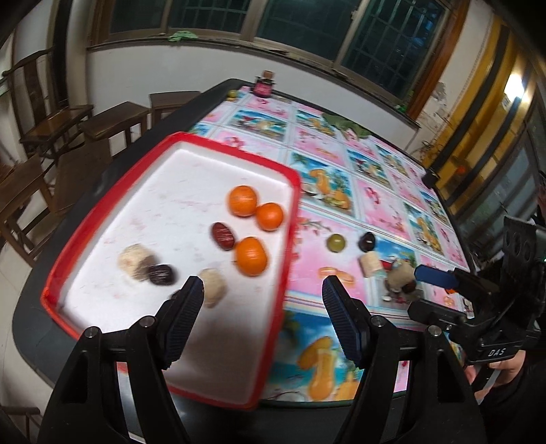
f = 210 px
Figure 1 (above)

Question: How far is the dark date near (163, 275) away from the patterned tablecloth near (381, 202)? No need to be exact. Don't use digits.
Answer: forty-two centimetres

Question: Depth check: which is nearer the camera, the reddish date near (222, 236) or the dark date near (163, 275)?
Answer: the dark date

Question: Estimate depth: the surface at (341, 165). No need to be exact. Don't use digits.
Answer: forty-two centimetres

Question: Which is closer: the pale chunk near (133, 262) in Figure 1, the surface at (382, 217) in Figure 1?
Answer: the pale chunk near (133, 262) in Figure 1

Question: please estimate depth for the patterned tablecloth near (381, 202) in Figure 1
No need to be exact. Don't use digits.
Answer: thirty-nine centimetres

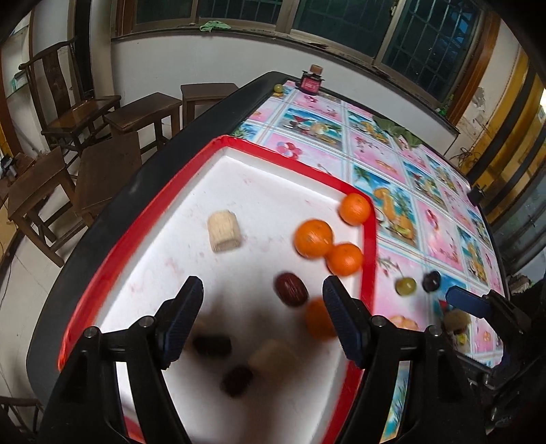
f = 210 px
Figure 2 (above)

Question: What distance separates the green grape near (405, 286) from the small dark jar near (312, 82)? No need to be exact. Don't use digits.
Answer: fifty-four centimetres

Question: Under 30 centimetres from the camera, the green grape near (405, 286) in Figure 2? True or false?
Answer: true

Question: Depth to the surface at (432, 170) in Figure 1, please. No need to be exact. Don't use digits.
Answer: fifty-seven centimetres

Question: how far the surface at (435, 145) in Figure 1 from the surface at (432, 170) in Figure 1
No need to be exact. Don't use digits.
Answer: one hundred ten centimetres

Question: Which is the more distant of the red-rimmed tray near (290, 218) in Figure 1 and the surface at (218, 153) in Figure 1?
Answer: the surface at (218, 153) in Figure 1

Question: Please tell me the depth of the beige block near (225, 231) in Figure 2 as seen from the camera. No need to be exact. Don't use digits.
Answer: seventeen centimetres

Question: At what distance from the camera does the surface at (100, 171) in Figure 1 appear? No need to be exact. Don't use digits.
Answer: fifty-seven centimetres

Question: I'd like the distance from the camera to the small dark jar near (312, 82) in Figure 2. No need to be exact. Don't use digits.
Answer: forty-eight centimetres

